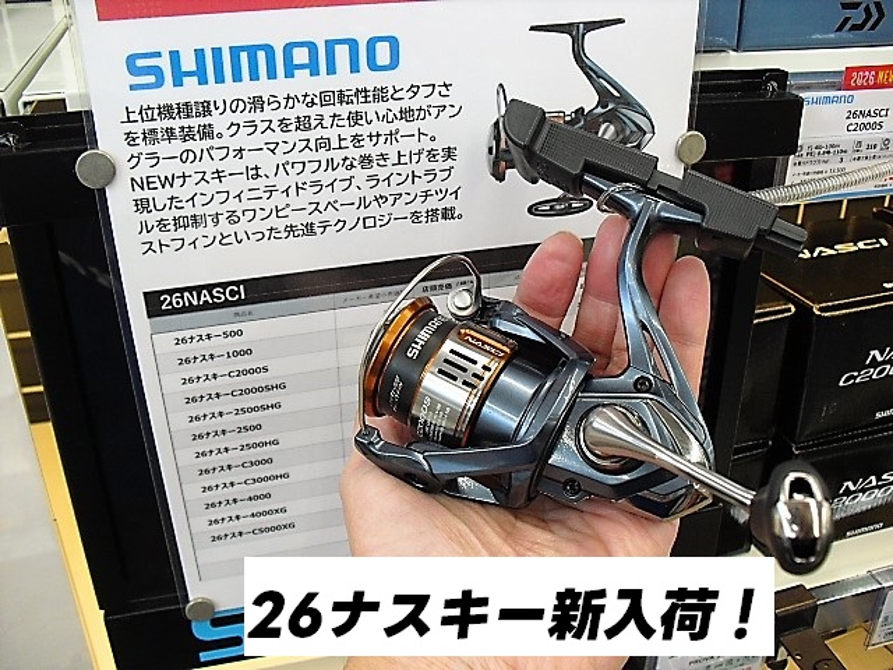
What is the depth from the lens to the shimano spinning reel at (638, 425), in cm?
27.2
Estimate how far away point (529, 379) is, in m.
0.22
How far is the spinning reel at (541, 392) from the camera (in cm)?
27.2
